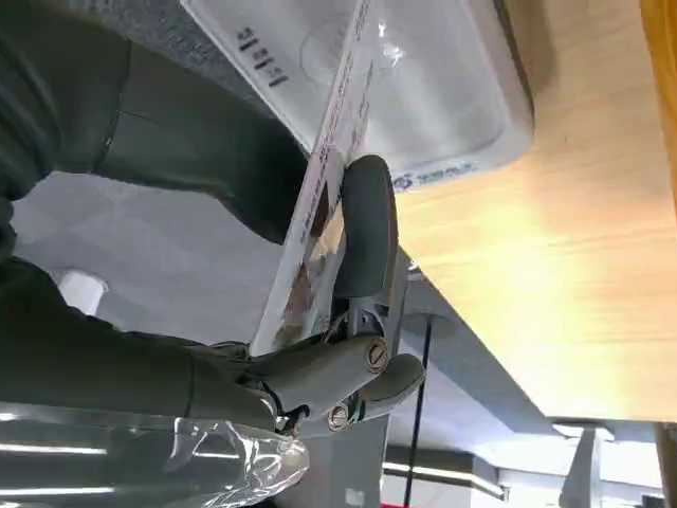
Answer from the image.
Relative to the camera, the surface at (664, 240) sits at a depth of 24.2 centimeters.
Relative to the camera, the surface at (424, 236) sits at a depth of 28.0 centimeters.
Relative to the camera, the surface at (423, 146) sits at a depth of 17.8 centimeters.
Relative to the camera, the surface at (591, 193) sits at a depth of 22.3 centimeters.
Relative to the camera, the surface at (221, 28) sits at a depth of 13.7 centimeters.
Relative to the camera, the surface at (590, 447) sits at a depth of 320.1 centimeters.
